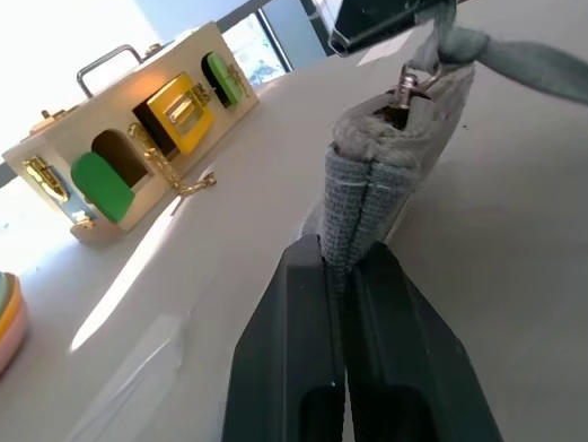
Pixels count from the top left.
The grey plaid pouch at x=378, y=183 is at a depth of 72mm.
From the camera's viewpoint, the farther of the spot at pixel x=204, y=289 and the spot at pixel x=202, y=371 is the spot at pixel x=204, y=289.
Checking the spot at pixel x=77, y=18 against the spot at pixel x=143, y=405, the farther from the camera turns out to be the spot at pixel x=77, y=18.
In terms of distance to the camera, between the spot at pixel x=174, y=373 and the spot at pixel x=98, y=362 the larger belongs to the spot at pixel x=98, y=362.
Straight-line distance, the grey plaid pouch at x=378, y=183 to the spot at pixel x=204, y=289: 250mm.
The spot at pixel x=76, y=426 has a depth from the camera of 255mm.
